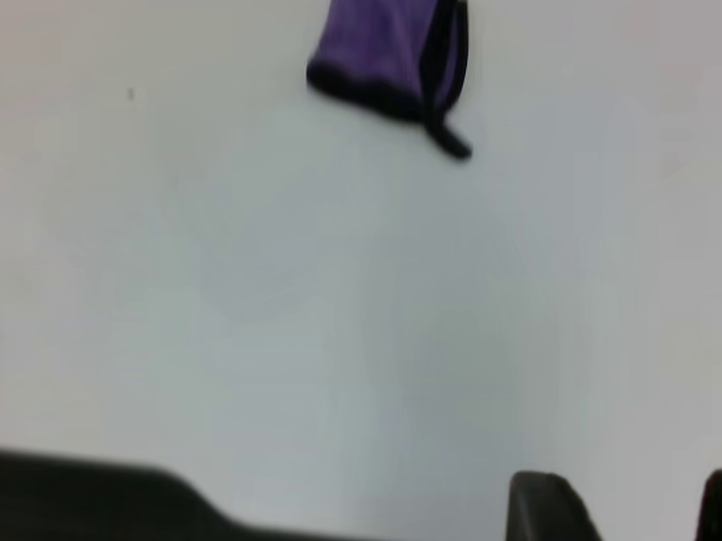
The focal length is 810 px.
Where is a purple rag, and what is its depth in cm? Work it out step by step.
Pixel: (390, 56)
Opposite edges: (307, 69), (465, 69)
Apparent size = 465 - 307 = 158 px
Real size ≈ 10.5 cm
Depth = focal length * real size / apparent size = 810 * 10.5 / 158 = 53.8 cm
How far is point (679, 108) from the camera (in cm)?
54.3
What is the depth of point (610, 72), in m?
0.553
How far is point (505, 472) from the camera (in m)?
0.459
